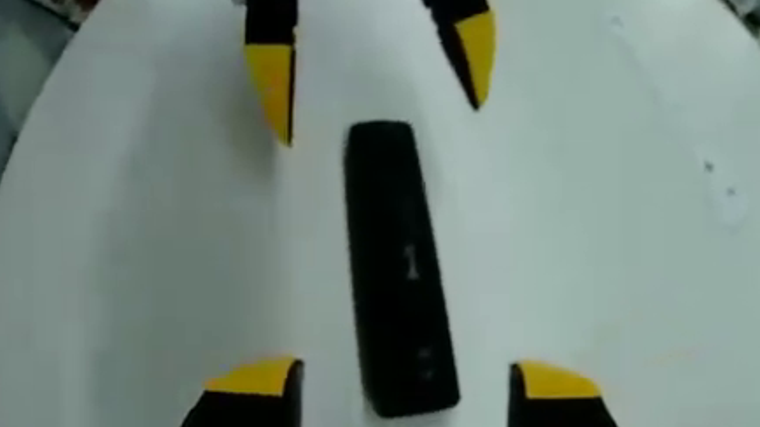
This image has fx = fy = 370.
**Question:** Determine whether the remote at (x=398, y=263) is narrower than 30 mm.
**Answer:** Nope

**Question:** What's the z-distance of the remote at (x=398, y=263) from the camera, in millimeters? A rough figure will do.
**Answer:** 166 mm

